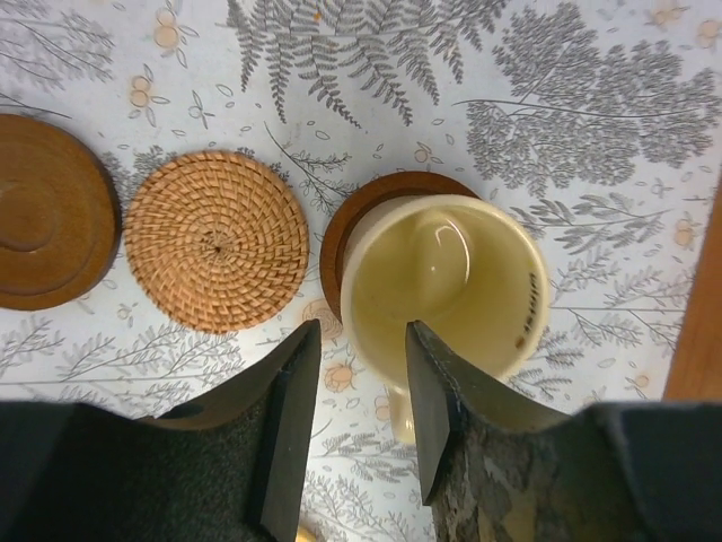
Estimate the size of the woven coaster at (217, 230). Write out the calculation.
True span ≈ 10.6 cm
Edge pixels: (166, 164), (268, 318)
Apparent span = √((268 - 166)² + (318 - 164)²) = 185 px
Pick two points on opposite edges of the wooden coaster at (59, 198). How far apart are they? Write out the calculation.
True span ≈ 9.7 cm
Edge pixels: (60, 130), (60, 303)
Apparent span = 303 - 130 = 173 px
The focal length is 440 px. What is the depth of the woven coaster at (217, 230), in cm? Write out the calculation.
Depth = focal length · true span / apparent span = 440 · 10.6 / 185 = 25.2 cm
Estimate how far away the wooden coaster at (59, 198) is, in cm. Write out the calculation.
Depth = focal length · true span / apparent span = 440 · 9.7 / 173 = 24.7 cm
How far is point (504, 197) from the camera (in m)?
0.266
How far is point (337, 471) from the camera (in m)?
0.295
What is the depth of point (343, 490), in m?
0.298
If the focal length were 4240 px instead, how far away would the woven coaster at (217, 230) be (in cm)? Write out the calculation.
Depth = focal length · true span / apparent span = 4240 · 10.6 / 185 = 242.9 cm
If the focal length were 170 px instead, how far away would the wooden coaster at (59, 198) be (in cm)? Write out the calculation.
Depth = focal length · true span / apparent span = 170 · 9.7 / 173 = 9.5 cm
